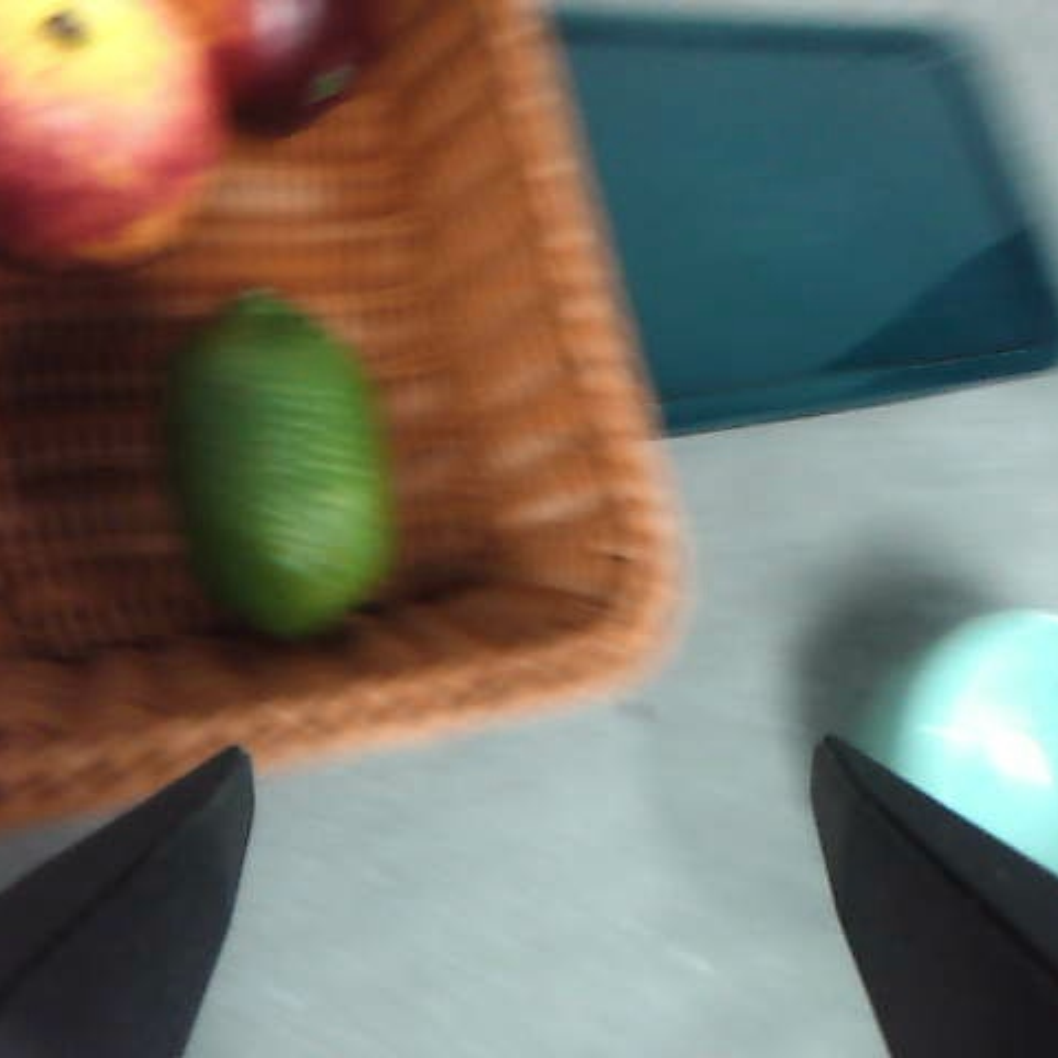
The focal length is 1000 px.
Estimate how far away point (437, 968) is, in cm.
27.4
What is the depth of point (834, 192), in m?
0.387
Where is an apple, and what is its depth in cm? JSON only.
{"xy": [67, 115], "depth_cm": 21.3}
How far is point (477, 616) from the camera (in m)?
0.277
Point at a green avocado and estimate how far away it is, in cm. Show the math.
Pixel: (272, 417)
Opposite edges: (245, 296), (315, 631)
Apparent size = √((315 − 245)² + (631 − 296)²) = 342 px
Real size ≈ 8.6 cm
Depth = focal length × real size / apparent size = 1000 × 8.6 / 342 = 25.1 cm
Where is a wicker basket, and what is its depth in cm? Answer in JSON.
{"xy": [27, 662], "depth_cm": 24.8}
